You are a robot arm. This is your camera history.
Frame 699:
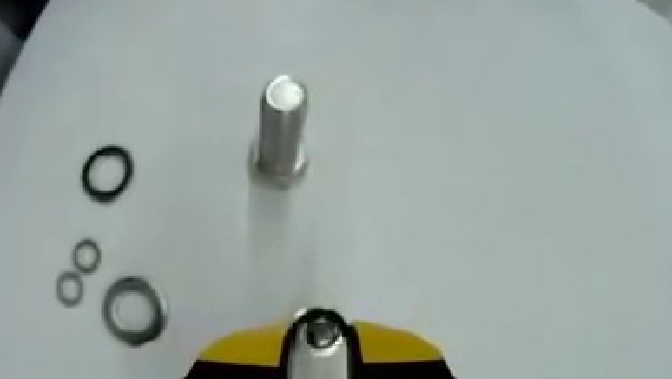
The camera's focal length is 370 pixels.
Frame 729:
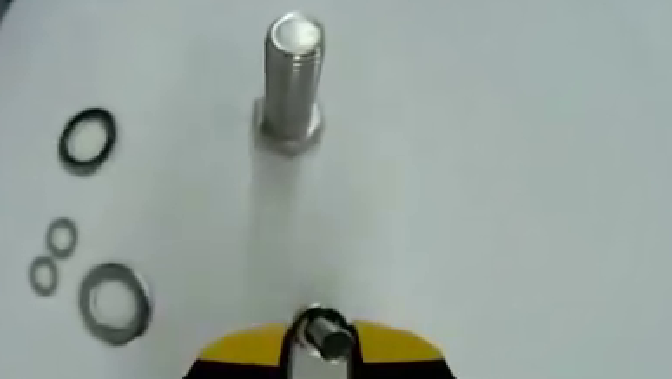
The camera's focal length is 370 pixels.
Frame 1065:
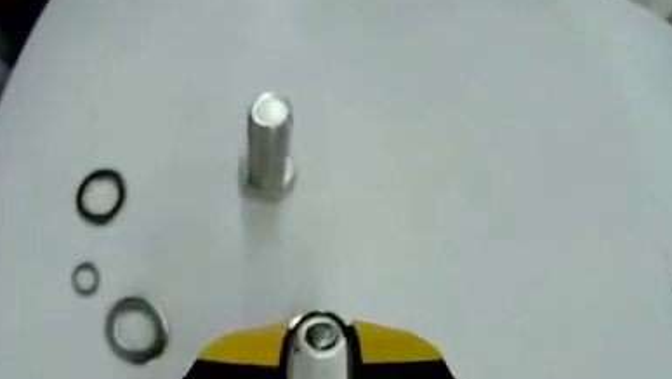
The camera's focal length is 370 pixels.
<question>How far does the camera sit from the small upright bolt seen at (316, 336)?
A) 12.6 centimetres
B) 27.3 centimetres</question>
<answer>A)</answer>
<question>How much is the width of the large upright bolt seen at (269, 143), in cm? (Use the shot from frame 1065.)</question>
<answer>2.0 centimetres.</answer>
